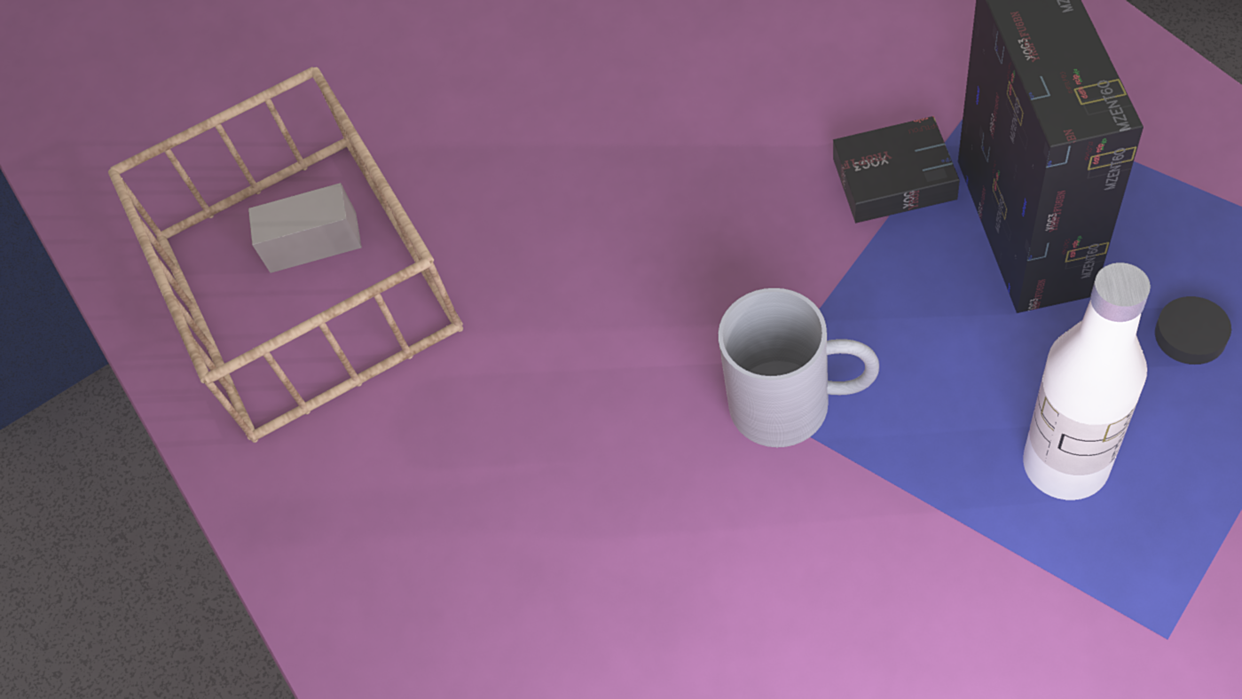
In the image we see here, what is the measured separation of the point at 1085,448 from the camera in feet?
2.921

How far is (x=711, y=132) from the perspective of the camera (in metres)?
1.176

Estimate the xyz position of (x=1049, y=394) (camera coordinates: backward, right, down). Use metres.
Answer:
(-0.869, 0.275, 0.029)

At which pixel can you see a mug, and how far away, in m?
[778, 349], 1.029 m

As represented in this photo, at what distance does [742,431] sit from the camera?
1016 mm

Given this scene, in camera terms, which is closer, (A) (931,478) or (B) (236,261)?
(A) (931,478)

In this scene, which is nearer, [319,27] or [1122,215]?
[1122,215]

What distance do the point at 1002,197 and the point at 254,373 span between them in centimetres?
60.9

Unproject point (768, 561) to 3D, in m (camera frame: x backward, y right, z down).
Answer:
(-0.968, 0.105, 0.151)

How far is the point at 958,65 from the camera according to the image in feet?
3.858

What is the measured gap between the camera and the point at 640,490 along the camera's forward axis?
1011 mm

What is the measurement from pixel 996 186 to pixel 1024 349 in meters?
0.124

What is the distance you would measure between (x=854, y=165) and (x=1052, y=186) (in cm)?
22.1

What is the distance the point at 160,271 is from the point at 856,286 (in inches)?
21.43

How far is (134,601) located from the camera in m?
1.870

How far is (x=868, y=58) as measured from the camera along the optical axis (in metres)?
1.194

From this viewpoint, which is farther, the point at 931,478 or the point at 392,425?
the point at 392,425

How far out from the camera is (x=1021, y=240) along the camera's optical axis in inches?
38.73
